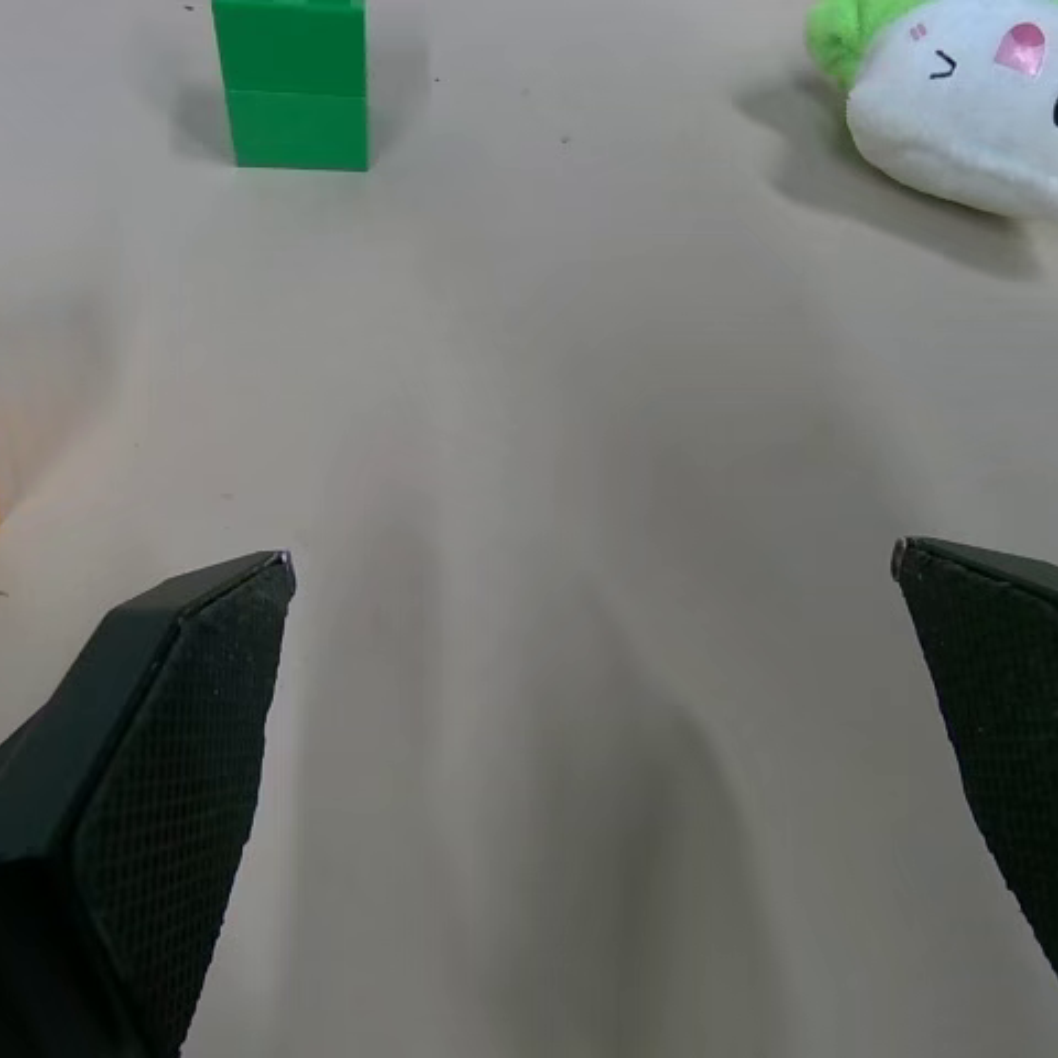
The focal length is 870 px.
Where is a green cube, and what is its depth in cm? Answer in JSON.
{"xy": [287, 131], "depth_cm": 20.5}
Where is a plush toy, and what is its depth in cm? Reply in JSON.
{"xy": [1017, 109], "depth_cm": 20.1}
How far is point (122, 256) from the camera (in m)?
0.191
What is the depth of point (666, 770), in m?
0.137
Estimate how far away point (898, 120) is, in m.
0.213
